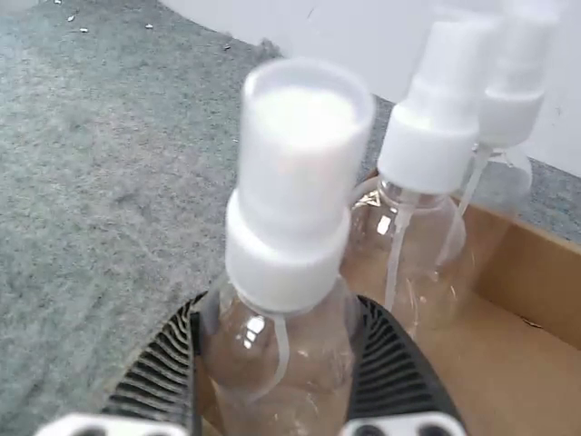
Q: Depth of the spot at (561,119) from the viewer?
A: Looks like 32.3 centimeters.
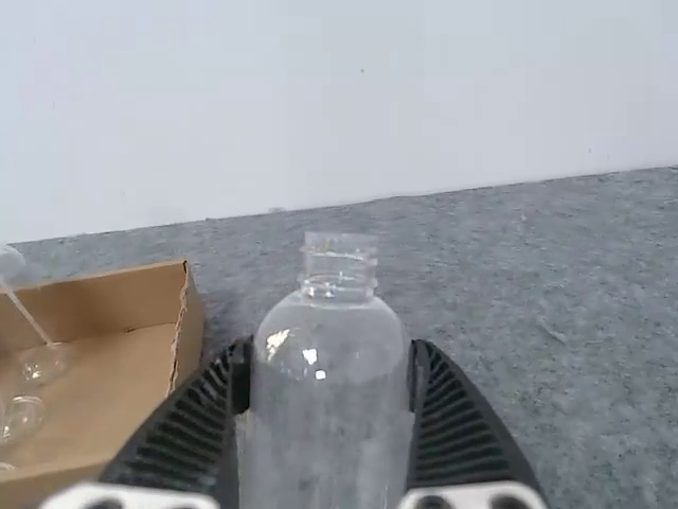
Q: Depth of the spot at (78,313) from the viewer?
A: Looks like 32.7 centimeters.
